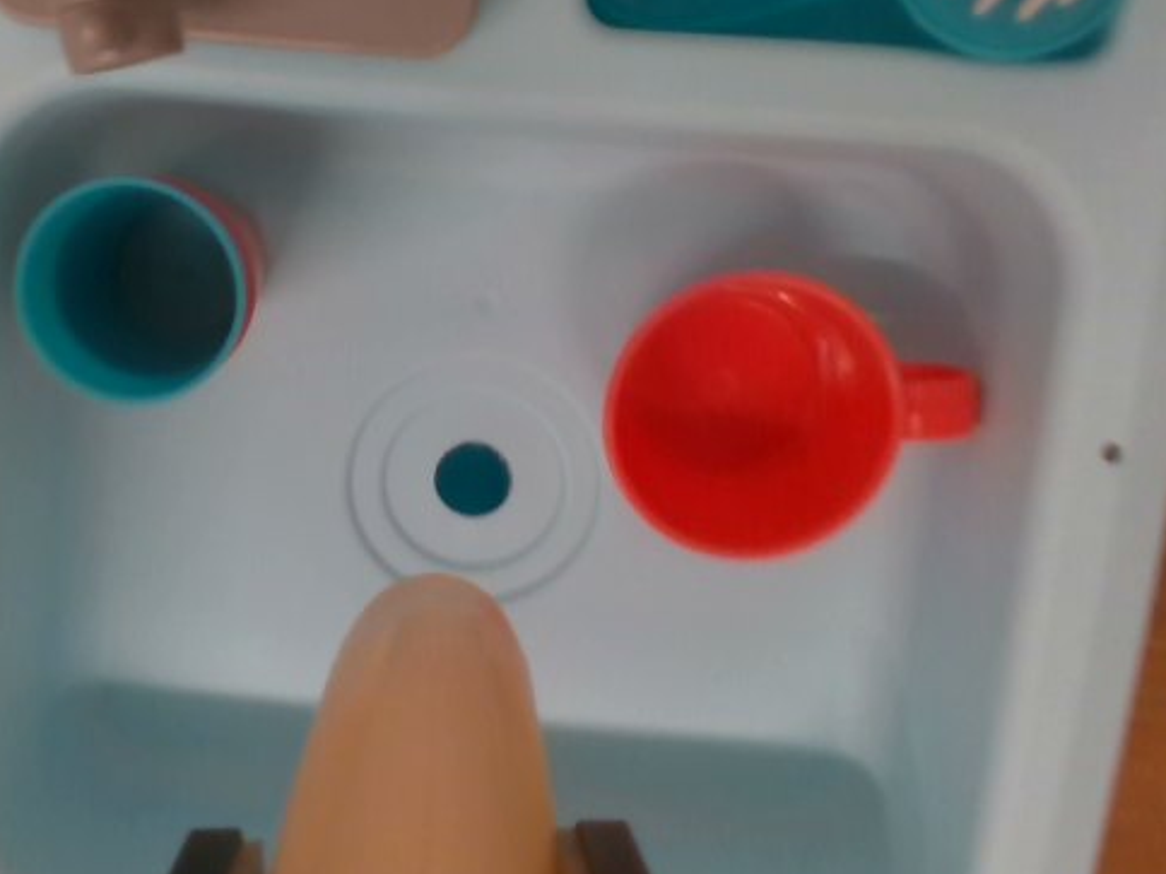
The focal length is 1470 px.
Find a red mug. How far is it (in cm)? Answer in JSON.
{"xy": [755, 415], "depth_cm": 33.0}
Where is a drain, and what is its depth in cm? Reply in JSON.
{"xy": [473, 480], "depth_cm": 34.1}
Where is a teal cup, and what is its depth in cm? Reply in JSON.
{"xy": [131, 290], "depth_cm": 32.1}
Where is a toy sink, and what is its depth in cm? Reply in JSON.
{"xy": [87, 795], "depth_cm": 33.4}
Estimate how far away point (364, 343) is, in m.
0.334
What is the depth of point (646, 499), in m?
0.298
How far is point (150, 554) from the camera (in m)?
0.345
